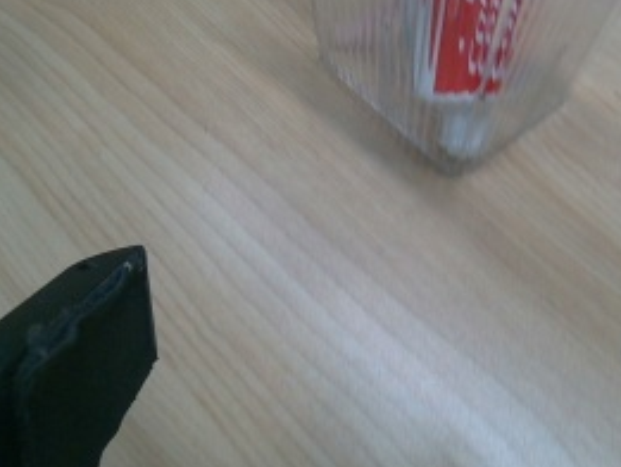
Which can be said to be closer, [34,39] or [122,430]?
[122,430]

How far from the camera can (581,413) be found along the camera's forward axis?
0.557ft

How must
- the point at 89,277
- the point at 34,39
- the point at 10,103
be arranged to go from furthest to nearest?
the point at 34,39 → the point at 10,103 → the point at 89,277

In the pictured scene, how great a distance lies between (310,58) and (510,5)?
0.12 m

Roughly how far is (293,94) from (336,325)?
0.383ft

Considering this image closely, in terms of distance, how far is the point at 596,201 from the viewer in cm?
20.8

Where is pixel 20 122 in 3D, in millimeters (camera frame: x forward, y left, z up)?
(254, 137, 53)

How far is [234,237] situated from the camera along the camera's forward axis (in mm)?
215

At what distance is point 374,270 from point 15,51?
223 mm

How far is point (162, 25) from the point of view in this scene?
0.917 ft

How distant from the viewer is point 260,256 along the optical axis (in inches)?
8.24

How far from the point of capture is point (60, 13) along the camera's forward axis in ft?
0.95

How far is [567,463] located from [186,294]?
14.7 centimetres

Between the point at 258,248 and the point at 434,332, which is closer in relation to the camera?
the point at 434,332

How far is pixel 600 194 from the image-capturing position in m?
0.21

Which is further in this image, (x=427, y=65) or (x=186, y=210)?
(x=186, y=210)

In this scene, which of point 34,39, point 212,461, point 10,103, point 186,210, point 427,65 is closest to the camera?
point 212,461

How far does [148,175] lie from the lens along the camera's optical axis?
9.18 inches

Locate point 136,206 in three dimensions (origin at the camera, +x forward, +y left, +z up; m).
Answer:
(0.226, 0.074, 0.012)

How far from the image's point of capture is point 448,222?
8.24 inches

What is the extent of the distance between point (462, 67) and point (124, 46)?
0.18m

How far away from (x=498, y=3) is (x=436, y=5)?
22 mm

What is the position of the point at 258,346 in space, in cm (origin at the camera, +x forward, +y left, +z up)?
(19.1, 1.9, -4.1)
